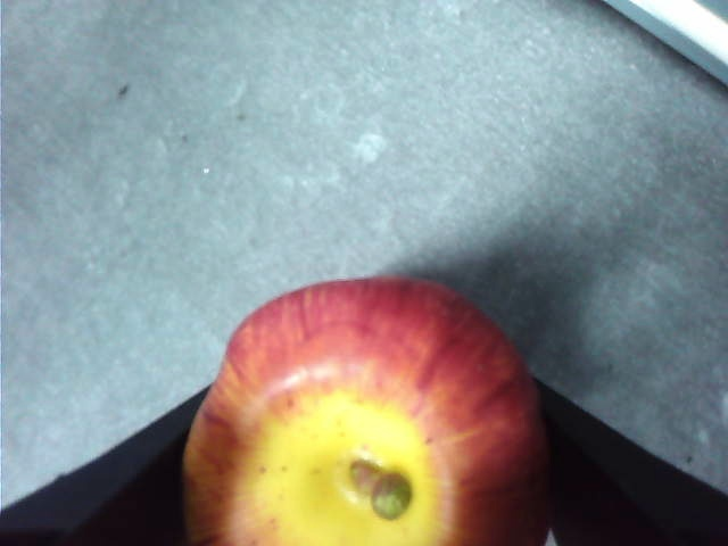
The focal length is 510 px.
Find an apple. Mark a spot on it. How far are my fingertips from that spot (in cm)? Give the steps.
Where the fingertips would meet: pixel (377, 394), depth ≈ 12.3 cm
Apple: pixel (370, 414), depth ≈ 7.9 cm
Ahead = object depth - fingertip depth = 7.9 - 12.3 = -4.4 cm
Right of the fingertips ≈ -0.1 cm
Down from the fingertips ≈ -0.8 cm
Straight-line distance = sqrt(ahead^2 + right^2 + down^2) = sqrt((-4.4)^2 + (-0.1)^2 + (-0.8)^2) = 4.5 cm
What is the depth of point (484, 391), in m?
0.08
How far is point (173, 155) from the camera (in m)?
0.16
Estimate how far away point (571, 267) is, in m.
0.14
